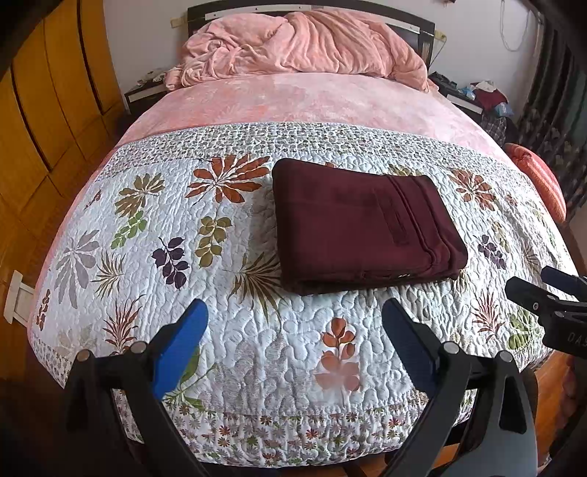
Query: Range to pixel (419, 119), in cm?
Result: 66.5 cm
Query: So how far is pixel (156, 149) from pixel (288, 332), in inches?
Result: 22.7 in
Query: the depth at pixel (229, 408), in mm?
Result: 207 mm
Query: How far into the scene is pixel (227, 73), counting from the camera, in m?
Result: 0.879 m
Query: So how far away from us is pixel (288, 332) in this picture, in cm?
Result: 27.5 cm
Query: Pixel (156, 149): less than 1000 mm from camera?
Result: yes
